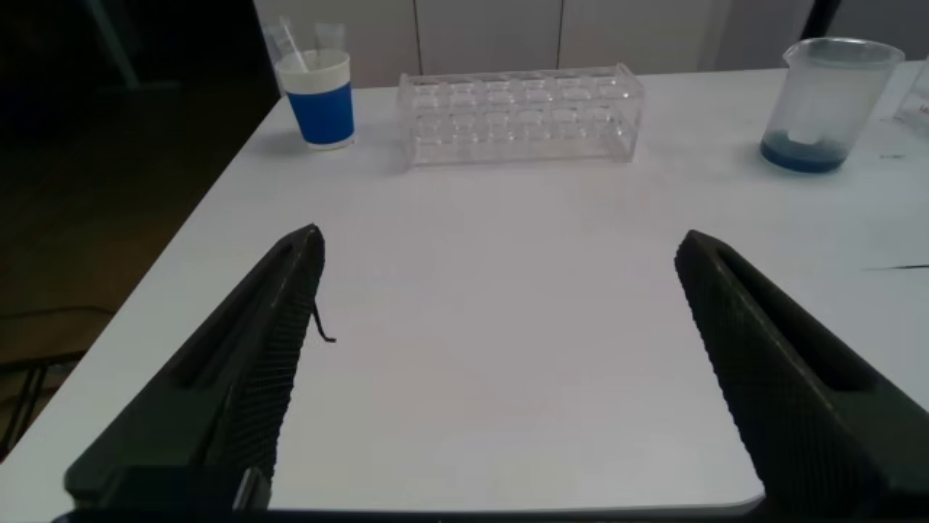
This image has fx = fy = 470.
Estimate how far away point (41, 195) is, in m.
2.065
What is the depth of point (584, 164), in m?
0.481
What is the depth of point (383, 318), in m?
0.336
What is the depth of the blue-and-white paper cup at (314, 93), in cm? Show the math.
True span ≈ 10.4 cm
Edges: (312, 52), (318, 149)
Span in pixels = √((318 − 312)² + (149 − 52)²) = 97 px
Depth = focal length × true span / span in pixels = 470 × 10.4 / 97 = 50.4 cm
